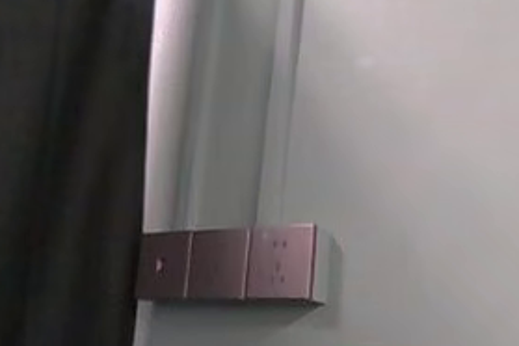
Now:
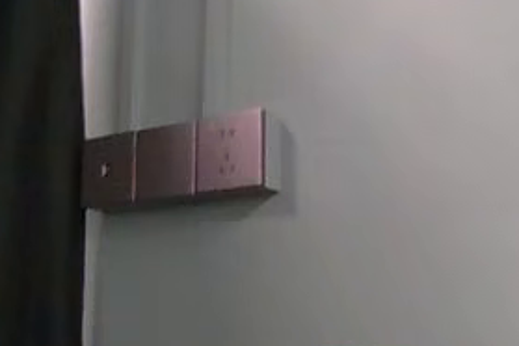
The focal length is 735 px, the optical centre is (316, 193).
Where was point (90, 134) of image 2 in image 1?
[148, 229]
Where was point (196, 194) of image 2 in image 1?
[245, 298]
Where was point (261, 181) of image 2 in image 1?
[308, 294]
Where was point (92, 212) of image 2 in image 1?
[143, 304]
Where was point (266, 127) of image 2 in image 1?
[317, 242]
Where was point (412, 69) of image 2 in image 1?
[461, 199]
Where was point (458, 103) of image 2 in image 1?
[504, 237]
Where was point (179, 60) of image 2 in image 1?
[238, 165]
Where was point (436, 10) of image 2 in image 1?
[487, 144]
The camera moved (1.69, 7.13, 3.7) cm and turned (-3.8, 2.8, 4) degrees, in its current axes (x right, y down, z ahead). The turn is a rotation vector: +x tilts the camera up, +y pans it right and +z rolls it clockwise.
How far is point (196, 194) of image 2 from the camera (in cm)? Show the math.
In image 1: (245, 298)
Lens distortion: small
Without the rotation = (245, 298) rotated by (3.8, -2.8, -4) degrees = (215, 255)
Parallax in y = 255 - 194 = 61 px
Pixels from centre = 255 - 193 = 62 px
Depth = (focal length × move down - pixels from centre × move ahead) / parallax = (735 × 7.13 - 62 × 3.7) / 61 = (5240.55 - 229.4) / 61 = 5011.15 / 61 = 82.1 cm
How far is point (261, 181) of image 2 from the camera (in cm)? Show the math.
In image 1: (308, 294)
Lens distortion: small
Without the rotation = (308, 294) rotated by (3.8, -2.8, -4) degrees = (278, 246)
Parallax in y = 246 - 181 = 65 px
Pixels from centre = 246 - 193 = 53 px
Depth = (focal length × move down - pixels from centre × move ahead) / parallax = (735 × 7.13 - 53 × 3.7) / 65 = (5240.55 - 196.1) / 65 = 5044.45 / 65 = 77.6 cm
